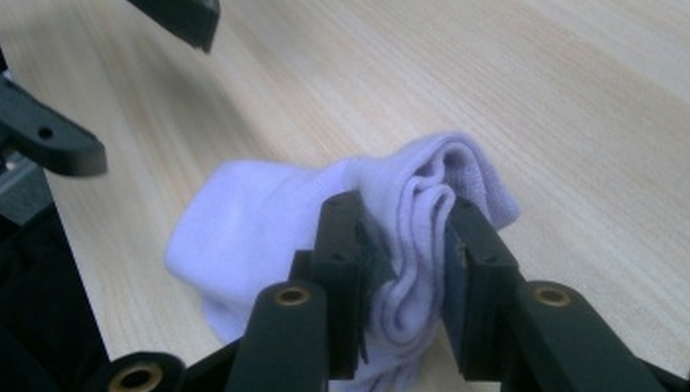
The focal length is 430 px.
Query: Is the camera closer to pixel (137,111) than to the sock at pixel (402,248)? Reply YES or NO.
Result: NO
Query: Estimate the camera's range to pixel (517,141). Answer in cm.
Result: About 13.5 cm
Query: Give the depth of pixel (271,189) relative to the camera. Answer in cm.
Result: About 10.5 cm
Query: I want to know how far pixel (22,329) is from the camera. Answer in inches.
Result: About 10.5 in
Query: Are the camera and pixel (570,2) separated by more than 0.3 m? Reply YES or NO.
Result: NO
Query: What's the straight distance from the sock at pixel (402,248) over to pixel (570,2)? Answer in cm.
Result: About 12.6 cm
